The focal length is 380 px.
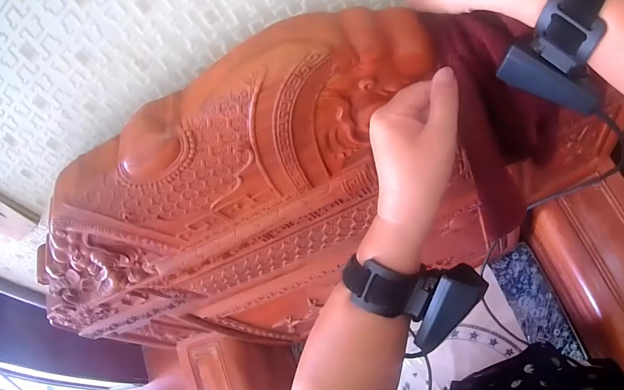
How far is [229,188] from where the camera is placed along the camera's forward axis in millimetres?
319

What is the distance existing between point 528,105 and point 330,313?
0.714ft

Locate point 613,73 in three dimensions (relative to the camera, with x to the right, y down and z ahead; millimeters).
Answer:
(156, -63, 148)

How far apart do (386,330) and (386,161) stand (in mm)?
123

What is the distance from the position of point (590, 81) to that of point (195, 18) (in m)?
0.297

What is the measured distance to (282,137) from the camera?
11.01 inches

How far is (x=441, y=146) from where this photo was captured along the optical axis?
0.796ft

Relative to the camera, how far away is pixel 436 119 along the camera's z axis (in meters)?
0.244

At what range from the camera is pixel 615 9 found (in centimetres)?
12.9

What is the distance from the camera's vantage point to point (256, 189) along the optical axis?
330 mm

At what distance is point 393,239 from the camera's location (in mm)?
256

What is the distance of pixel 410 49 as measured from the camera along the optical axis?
24.2cm

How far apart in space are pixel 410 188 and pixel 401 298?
0.079 meters

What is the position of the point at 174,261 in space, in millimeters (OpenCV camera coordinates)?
(-159, 76, 410)

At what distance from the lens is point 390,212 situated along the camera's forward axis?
0.847 feet

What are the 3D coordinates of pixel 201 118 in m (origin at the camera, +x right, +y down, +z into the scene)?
(-0.081, -0.051, 0.263)
